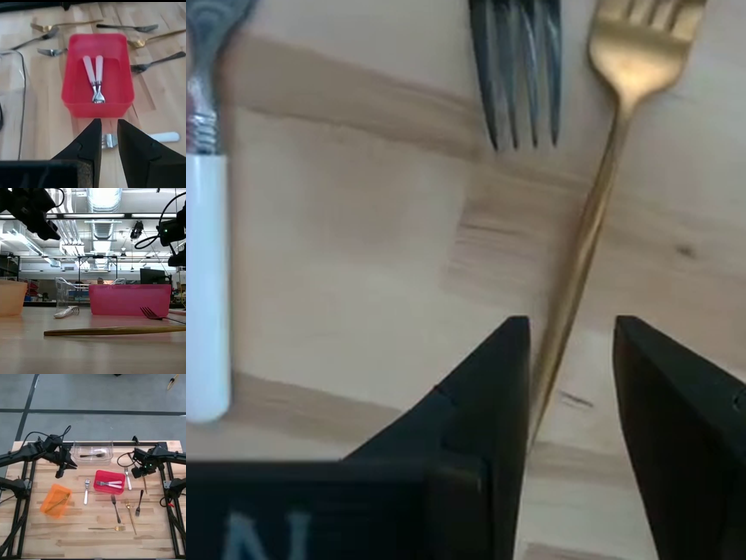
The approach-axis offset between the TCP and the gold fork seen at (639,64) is sixty-eight millimetres.
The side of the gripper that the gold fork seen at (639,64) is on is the right.
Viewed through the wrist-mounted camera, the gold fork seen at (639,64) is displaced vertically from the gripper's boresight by forty-nine millimetres up.
